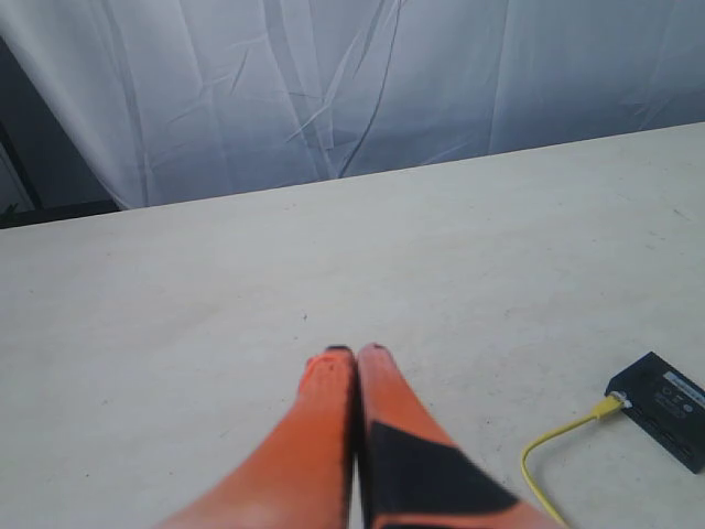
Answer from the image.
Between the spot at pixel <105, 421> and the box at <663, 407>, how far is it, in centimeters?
44.8cm

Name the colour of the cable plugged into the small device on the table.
Yellow

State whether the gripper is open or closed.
Closed

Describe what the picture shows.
Orange gripper fingers reach over a pale tabletop with a small black box and a yellow cable on the right, and a light sheet hangs behind the table.

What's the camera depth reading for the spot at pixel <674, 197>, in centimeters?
66.8cm

